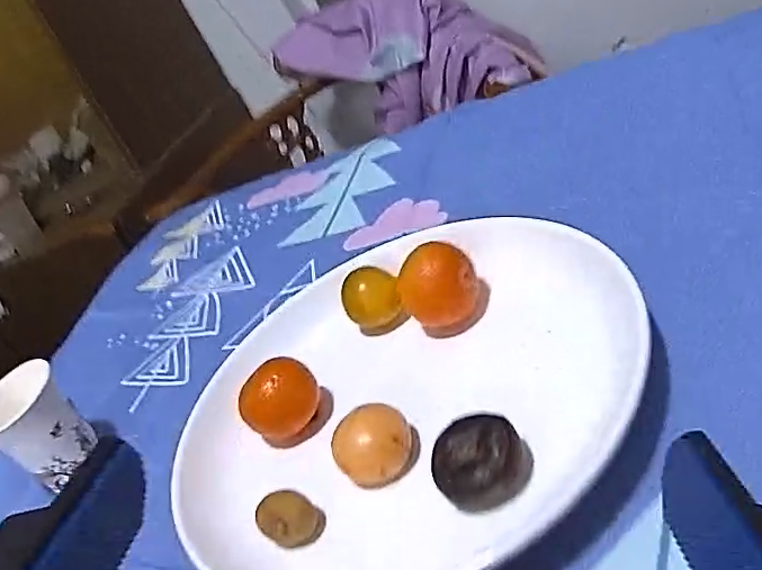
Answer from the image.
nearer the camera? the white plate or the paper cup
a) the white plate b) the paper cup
a)
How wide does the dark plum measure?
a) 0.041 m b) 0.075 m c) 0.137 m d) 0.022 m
a)
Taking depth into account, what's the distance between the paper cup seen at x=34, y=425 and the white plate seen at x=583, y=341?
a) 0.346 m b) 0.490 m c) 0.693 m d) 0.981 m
a)
